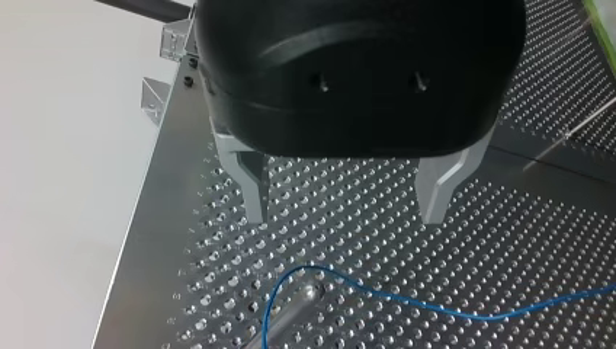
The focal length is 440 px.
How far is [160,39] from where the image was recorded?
1.696 feet

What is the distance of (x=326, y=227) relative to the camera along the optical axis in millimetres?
444

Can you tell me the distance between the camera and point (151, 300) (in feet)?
1.140

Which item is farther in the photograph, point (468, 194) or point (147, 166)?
point (468, 194)

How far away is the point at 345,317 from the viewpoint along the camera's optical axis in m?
0.401

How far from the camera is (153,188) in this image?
397mm

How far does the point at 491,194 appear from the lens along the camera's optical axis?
0.562 metres

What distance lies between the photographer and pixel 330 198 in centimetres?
46.9

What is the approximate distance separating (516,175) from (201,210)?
0.428 meters

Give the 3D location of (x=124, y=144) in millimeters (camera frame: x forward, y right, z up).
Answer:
(419, -179, 41)

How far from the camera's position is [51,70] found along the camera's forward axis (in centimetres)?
43.5

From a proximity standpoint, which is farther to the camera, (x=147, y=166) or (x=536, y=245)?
(x=536, y=245)

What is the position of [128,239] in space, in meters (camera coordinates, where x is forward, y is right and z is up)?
(0.366, -0.152, -0.042)

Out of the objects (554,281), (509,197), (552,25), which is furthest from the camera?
(552,25)

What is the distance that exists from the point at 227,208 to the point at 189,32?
0.235 metres

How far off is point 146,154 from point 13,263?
0.144 meters

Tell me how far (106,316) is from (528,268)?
44.7 centimetres
